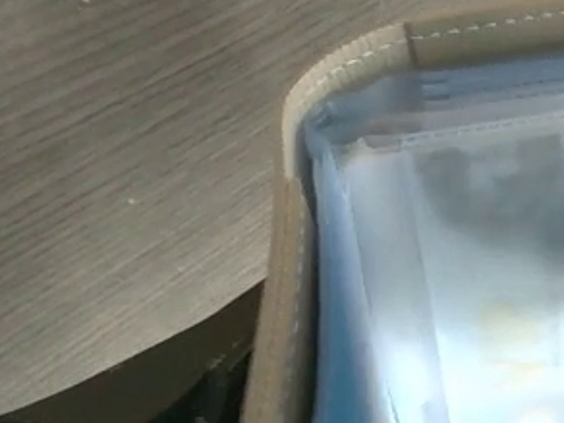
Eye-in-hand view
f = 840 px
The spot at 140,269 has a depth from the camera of 241 millimetres.
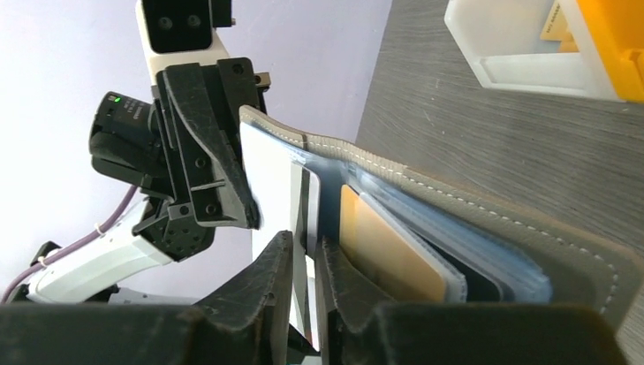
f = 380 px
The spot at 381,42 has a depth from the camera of 658 millimetres.
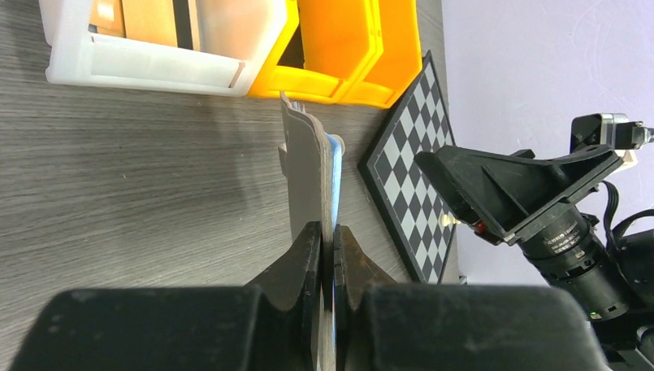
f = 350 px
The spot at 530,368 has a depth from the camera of 29 millimetres.
